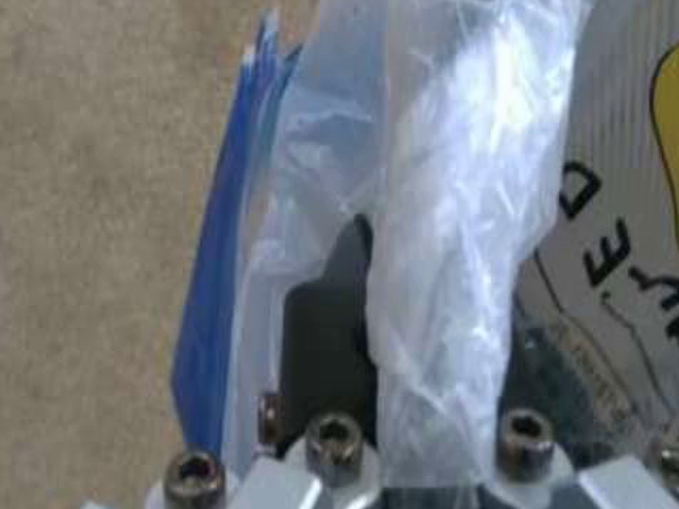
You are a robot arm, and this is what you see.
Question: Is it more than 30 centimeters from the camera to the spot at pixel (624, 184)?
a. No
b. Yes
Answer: a

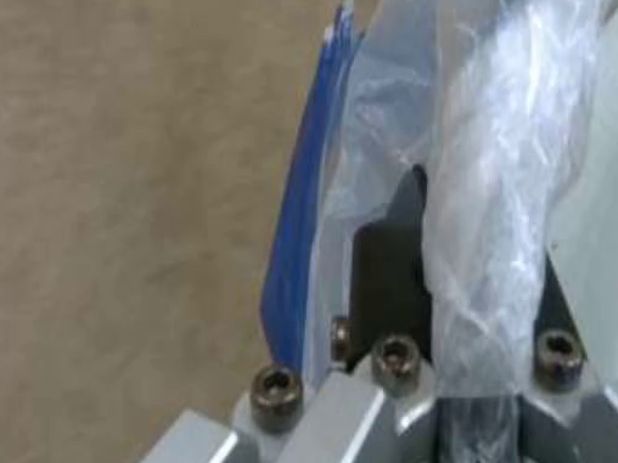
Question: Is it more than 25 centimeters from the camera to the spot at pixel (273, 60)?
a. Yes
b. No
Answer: a

